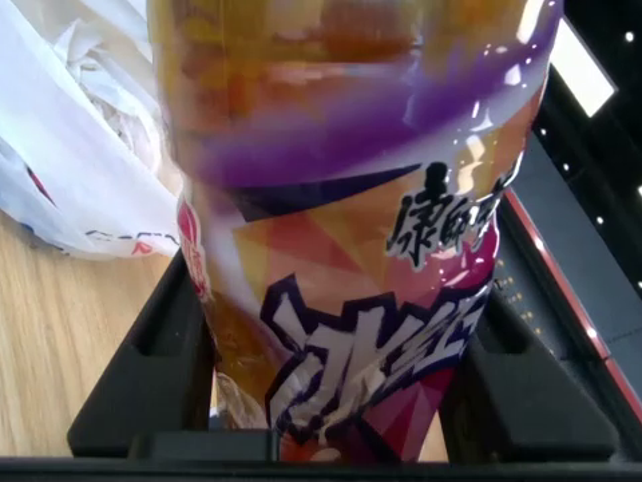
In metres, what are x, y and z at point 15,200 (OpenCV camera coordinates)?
(-0.135, -0.018, 0.182)

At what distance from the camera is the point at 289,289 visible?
6.8 cm

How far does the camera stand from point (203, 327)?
0.085m

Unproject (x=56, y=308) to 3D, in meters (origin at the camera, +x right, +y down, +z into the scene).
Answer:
(-0.135, 0.035, 0.213)

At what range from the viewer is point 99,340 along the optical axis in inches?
9.18

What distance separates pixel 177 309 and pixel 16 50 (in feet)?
0.515

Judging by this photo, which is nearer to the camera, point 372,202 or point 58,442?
point 372,202

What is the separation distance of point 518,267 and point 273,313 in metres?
2.135

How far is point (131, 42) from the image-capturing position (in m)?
0.365

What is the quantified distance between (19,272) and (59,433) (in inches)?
3.06

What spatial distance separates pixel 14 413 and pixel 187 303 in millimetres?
134

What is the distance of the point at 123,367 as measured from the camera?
0.072m

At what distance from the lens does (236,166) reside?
0.197ft

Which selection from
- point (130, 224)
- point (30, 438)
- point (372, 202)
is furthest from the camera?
point (130, 224)

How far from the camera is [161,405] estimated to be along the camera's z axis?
0.217 ft

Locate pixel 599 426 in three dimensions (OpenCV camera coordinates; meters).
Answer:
(0.042, 0.028, 0.070)

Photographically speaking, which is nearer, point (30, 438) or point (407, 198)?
point (407, 198)

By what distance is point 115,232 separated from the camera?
0.690ft

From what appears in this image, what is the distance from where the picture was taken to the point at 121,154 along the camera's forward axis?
0.201m

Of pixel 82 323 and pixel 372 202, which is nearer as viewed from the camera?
pixel 372 202

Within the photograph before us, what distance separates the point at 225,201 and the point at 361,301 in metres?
0.026

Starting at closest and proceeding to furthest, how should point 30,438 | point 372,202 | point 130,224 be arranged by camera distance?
point 372,202
point 30,438
point 130,224

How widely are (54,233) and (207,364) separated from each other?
0.502 feet
